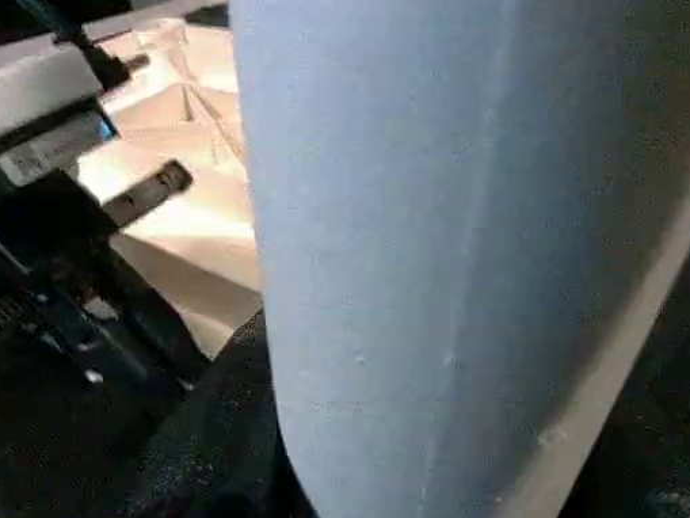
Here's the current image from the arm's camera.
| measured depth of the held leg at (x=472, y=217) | 43 millimeters. |
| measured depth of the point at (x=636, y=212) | 43 millimeters. |
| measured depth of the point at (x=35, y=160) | 176 millimeters. |
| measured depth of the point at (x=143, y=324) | 234 millimeters. |
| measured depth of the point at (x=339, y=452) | 62 millimeters. |
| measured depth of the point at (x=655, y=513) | 61 millimeters. |
